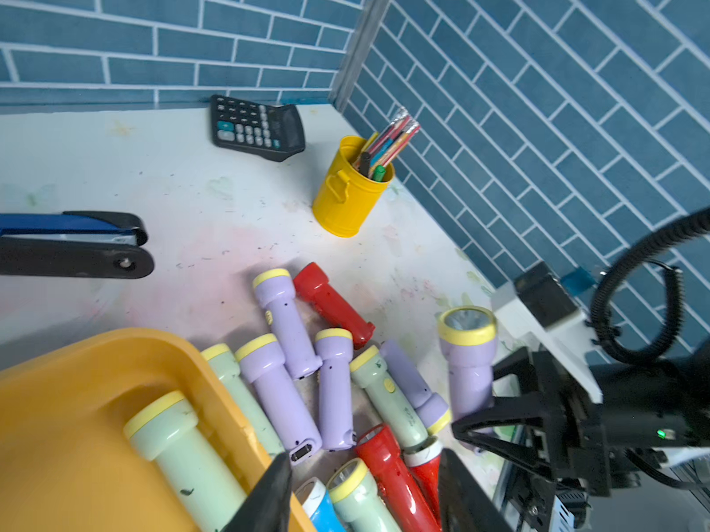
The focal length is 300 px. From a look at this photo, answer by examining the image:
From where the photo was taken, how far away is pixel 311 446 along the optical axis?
0.898 feet

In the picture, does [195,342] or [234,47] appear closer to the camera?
[195,342]

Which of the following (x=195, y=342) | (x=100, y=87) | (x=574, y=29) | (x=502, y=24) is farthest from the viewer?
(x=502, y=24)

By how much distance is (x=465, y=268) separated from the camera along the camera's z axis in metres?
0.645

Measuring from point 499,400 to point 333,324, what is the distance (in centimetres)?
20.7

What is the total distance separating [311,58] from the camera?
2.147 feet

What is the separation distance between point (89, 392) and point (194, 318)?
0.337ft

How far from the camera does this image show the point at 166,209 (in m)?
0.387

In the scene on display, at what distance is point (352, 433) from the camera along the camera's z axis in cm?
30.2

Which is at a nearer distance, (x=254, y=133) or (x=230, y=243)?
(x=230, y=243)

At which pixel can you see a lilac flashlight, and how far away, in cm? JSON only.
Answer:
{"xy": [466, 363], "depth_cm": 24.9}

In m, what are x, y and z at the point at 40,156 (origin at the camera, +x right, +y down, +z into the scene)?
(-0.349, -0.114, 0.353)

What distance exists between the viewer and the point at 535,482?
15.48 inches

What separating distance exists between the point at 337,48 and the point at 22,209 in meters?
0.610

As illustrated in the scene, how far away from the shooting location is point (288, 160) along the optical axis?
0.554 meters

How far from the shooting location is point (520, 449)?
9.30 inches

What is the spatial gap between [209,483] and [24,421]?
13.9cm

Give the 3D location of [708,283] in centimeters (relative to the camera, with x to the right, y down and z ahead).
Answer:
(60.2, 2.8, 48.5)
